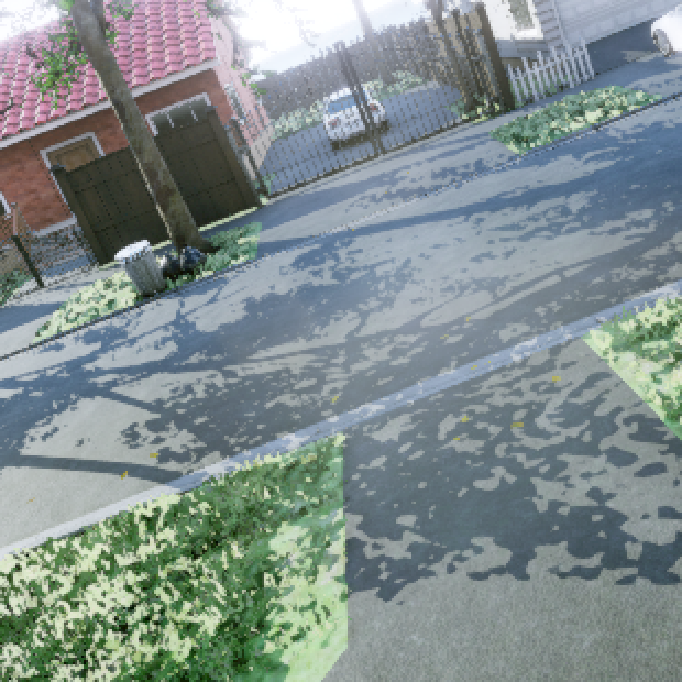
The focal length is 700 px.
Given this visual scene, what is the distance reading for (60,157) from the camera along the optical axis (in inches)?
864

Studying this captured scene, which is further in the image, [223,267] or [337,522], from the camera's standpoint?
[223,267]

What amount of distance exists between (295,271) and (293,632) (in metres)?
7.58

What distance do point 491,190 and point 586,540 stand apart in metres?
8.17

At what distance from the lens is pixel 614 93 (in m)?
13.9

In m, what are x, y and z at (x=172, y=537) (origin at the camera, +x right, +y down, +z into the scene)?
(-1.29, 1.48, 6.04)

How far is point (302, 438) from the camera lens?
22.3 feet

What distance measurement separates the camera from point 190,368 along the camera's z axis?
9.51 metres

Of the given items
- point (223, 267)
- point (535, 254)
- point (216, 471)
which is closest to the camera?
point (216, 471)

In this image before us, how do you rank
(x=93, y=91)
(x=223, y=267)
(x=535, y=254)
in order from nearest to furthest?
1. (x=535, y=254)
2. (x=223, y=267)
3. (x=93, y=91)

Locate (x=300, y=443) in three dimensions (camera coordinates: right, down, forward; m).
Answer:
(-0.34, 0.88, 6.73)

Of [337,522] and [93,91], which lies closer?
[337,522]

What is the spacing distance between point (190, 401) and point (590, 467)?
202 inches

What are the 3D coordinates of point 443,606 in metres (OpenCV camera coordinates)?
(0.60, 1.44, 4.22)

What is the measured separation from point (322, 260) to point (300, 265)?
0.46 meters

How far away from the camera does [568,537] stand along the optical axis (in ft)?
13.9

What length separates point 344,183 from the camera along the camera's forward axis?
52.2 feet

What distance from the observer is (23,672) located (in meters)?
5.26

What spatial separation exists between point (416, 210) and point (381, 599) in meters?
8.57

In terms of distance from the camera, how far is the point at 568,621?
12.3 ft

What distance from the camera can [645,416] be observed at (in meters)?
4.86

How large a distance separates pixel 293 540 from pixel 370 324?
138 inches

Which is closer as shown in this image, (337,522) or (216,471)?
(337,522)
